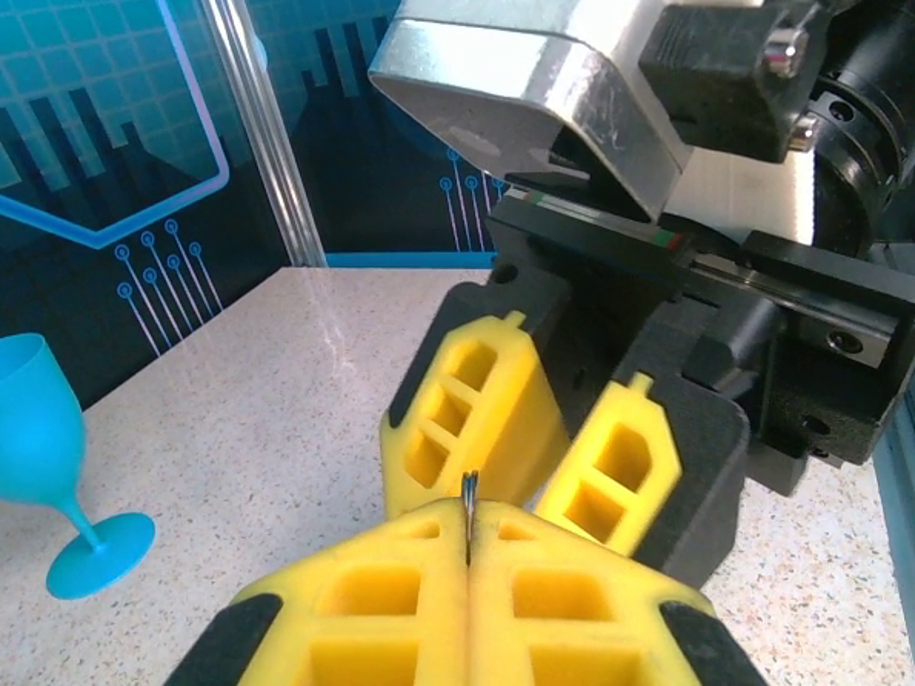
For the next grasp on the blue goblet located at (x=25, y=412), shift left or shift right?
left
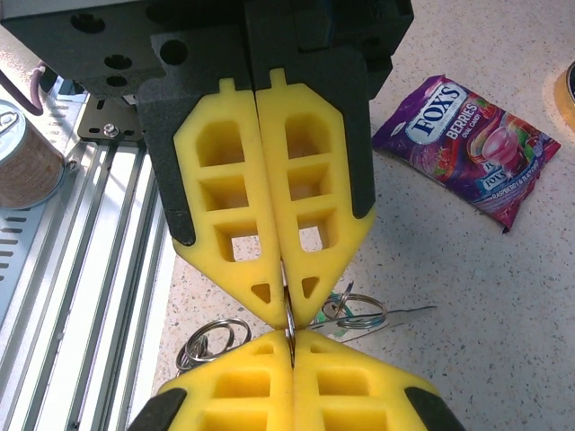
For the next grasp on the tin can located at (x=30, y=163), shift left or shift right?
left
